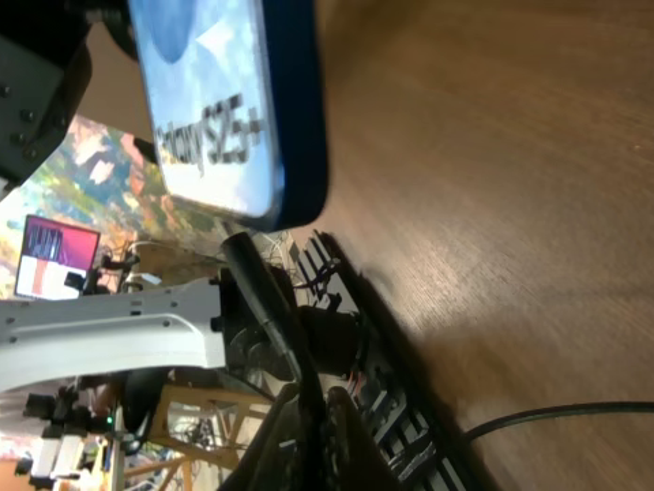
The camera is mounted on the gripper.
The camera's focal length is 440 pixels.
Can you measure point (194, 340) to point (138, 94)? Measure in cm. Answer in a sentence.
The real-world distance between point (194, 340) and point (138, 94) is approximately 58.7 centimetres.

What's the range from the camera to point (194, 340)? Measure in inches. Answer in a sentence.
Point (194, 340) lies at roughly 14.0 inches from the camera.

